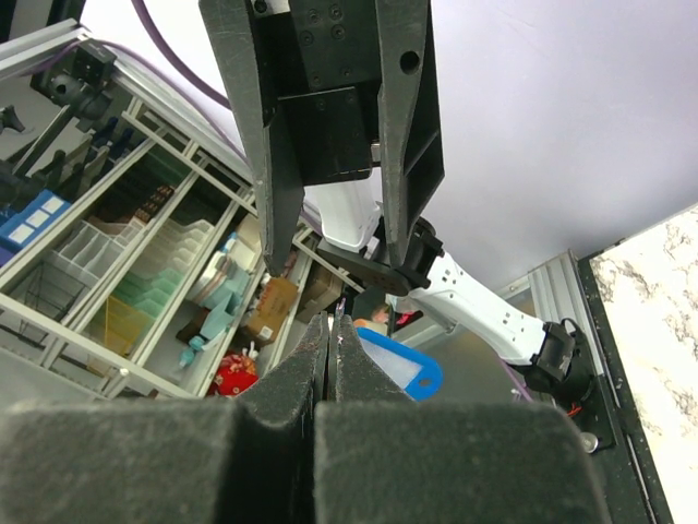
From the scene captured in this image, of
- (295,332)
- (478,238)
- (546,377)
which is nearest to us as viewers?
(546,377)

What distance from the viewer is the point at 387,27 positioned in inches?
6.59

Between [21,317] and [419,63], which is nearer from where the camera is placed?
[419,63]

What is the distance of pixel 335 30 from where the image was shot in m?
0.184

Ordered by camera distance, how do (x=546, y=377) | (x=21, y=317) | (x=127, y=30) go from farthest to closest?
1. (x=21, y=317)
2. (x=127, y=30)
3. (x=546, y=377)

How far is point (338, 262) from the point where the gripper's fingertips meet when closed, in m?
0.389

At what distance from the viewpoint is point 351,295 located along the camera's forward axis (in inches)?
119.85

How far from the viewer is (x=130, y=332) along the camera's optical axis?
6.436 feet

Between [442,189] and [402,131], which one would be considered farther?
[442,189]

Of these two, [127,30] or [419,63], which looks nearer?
[419,63]

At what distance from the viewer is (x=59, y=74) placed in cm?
64.1

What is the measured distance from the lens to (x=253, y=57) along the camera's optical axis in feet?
0.570

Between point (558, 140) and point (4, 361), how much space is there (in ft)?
7.501

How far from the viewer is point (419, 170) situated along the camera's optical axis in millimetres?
213

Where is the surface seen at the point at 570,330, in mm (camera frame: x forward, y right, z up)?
(709, 365, -110)

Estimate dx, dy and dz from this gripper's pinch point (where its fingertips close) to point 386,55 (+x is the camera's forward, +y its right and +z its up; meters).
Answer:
(0.020, 0.020, 0.103)

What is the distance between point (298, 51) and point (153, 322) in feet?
6.852

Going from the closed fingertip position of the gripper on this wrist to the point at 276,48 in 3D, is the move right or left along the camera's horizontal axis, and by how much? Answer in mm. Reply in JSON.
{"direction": "left", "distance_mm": 27}

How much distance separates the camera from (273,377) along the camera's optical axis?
0.295 ft

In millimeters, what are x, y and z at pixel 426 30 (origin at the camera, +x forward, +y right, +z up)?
(168, 30, 93)

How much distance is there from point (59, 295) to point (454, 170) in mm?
1909

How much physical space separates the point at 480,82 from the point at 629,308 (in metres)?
0.427

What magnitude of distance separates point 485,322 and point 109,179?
2.288m

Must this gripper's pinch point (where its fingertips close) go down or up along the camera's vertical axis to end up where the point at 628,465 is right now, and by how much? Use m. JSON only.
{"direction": "down", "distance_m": 0.240}

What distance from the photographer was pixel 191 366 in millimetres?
2221

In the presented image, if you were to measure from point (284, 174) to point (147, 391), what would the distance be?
80.29 inches

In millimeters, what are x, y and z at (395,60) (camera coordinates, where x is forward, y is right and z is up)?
(169, 17, 81)
